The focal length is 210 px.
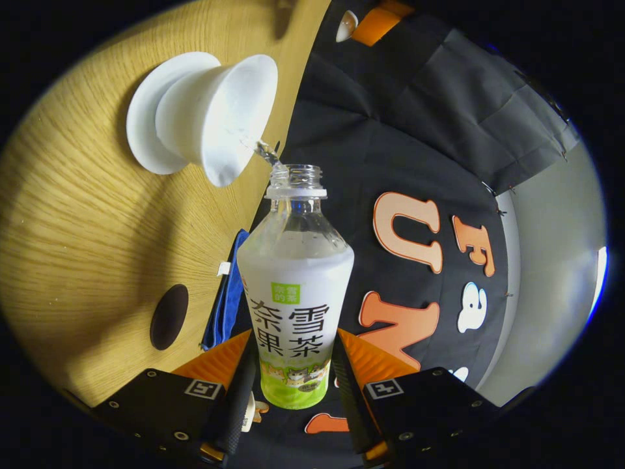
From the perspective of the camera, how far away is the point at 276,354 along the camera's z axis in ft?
0.310

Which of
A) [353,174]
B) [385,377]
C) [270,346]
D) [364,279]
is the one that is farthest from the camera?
[353,174]

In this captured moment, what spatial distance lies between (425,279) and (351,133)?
2.334 feet

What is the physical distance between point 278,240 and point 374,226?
0.623m

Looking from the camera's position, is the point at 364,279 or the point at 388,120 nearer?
the point at 364,279

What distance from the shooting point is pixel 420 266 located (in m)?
0.654

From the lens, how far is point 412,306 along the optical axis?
1.925 ft

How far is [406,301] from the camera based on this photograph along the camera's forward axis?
58.9cm

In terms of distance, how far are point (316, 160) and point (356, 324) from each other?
2.064ft

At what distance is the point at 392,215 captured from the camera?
2.301ft

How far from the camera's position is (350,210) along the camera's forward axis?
671mm

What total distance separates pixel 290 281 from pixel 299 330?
0.031 meters

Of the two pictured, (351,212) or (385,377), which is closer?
(385,377)

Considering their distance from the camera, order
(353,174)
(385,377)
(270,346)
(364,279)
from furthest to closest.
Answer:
(353,174), (364,279), (270,346), (385,377)

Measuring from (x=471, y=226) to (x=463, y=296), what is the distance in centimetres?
40.6

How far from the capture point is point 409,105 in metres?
0.642

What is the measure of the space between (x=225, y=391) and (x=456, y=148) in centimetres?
123.0

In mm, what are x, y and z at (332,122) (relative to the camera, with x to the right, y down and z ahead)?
(96, -544, 772)

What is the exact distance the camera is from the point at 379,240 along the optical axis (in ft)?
2.142

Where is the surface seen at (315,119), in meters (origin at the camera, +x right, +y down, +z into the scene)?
(0.025, -0.552, 0.761)

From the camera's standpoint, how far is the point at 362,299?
1.856 feet

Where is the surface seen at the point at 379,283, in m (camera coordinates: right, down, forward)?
(0.207, 0.167, 0.596)

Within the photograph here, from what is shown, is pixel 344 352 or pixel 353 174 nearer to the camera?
pixel 344 352
